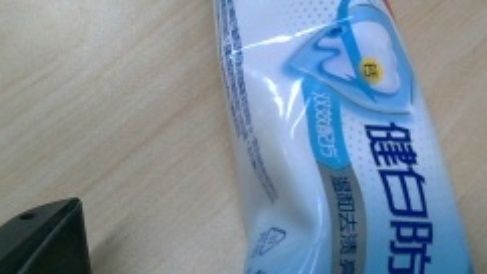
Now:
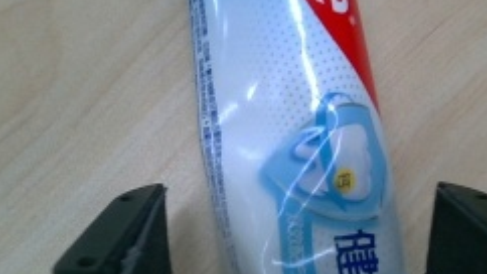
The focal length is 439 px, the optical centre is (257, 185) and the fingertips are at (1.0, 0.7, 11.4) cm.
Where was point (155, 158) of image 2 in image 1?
[175, 101]
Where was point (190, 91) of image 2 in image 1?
[210, 47]
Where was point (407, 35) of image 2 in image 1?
[418, 4]
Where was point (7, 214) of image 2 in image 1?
[15, 155]
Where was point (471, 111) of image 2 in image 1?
out of view
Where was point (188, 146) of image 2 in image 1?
[208, 91]
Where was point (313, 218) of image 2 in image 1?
[341, 101]
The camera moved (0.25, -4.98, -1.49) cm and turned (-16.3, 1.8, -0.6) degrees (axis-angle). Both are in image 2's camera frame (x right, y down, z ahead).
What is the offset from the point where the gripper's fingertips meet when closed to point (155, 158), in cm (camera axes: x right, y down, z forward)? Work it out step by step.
Match in image 1: (175, 101)
Lens distortion: small
Corrected for the turn = (175, 101) rotated by (16.3, -1.8, 0.6) degrees = (153, -42)
Disparity in y = -42 - 158 = -200 px
Pixels from centre = -42 - 185 = -227 px
Depth = (focal length * move down - pixels from centre * move ahead) / disparity = (439 * (-4.98) - (-227) * (-1.49)) / (-200) = (-2186.22 - 338.23) / (-200) = -2524.45 / (-200) = 12.6 cm
Right of the camera = (x - centre x) * depth / focal length = (155 - 257) * 12.6 / 439 = -2.9 cm
Down from the camera = (y - centre y) * depth / focal length = (158 - 185) * 12.6 / 439 = -0.8 cm
From the fingertips = (right, down, depth) - fingertips = (-2.9, -0.8, 12.6) - (1.0, 0.7, 11.4) = (-3.9, -1.5, 1.2) cm
If I closed now, would that point be between the fingertips? no
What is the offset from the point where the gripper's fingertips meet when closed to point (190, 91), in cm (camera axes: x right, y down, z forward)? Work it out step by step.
Match in image 1: (210, 47)
Lens distortion: small
Corrected for the turn = (210, 47) rotated by (16.3, -1.8, 0.6) degrees = (190, -110)
Disparity in y = -110 - 91 = -201 px
Pixels from centre = -110 - 185 = -295 px
Depth = (focal length * move down - pixels from centre * move ahead) / disparity = (439 * (-4.98) - (-295) * (-1.49)) / (-201) = (-2186.22 - 439.55) / (-201) = -2625.77 / (-201) = 13.1 cm
Right of the camera = (x - centre x) * depth / focal length = (190 - 257) * 13.1 / 439 = -2.0 cm
Down from the camera = (y - centre y) * depth / focal length = (91 - 185) * 13.1 / 439 = -2.8 cm
From the fingertips = (right, down, depth) - fingertips = (-2.0, -2.8, 13.1) - (1.0, 0.7, 11.4) = (-3.0, -3.5, 1.7) cm
If I closed now, would that point be between the fingertips? no
